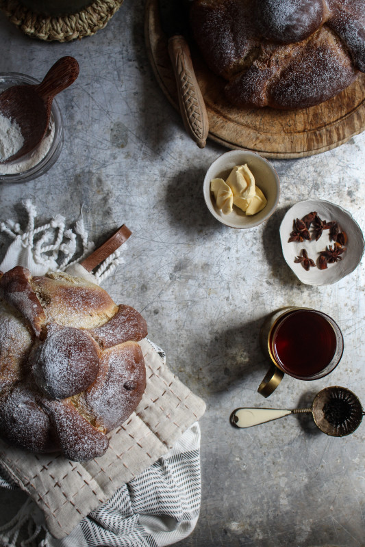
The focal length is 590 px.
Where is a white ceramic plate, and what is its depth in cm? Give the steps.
Location: (322, 243)
Opposite edges: (299, 202), (341, 278)
Span in pixels = √((341 − 299)² + (278 − 202)²) = 87 px
True span ≈ 10.0 cm
Distance = focal length × true span ÷ span in pixels = 590 × 10.0 ÷ 87 = 67.8 cm
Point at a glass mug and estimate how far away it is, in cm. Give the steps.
Location: (299, 346)
Opposite edges: (257, 390), (334, 321)
Span in pixels = √((334 − 257)² + (390 − 321)²) = 103 px
True span ≈ 11.2 cm
Distance = focal length × true span ÷ span in pixels = 590 × 11.2 ÷ 103 = 64.2 cm
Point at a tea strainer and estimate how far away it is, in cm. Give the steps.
Location: (323, 411)
Opposite edges: (230, 417), (361, 410)
Span in pixels = √((361 − 230)² + (417 − 410)²) = 131 px
True span ≈ 15.2 cm
Distance = focal length × true span ÷ span in pixels = 590 × 15.2 ÷ 131 = 68.5 cm
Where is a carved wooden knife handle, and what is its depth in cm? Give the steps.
Location: (189, 91)
Opposite edges: (175, 36), (203, 147)
Span in pixels = √((203 − 175)² + (147 − 36)²) = 114 px
True span ≈ 12.1 cm
Distance = focal length × true span ÷ span in pixels = 590 × 12.1 ÷ 114 = 62.6 cm
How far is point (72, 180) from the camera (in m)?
0.691
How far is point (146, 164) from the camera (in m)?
0.694
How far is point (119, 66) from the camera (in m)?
0.690
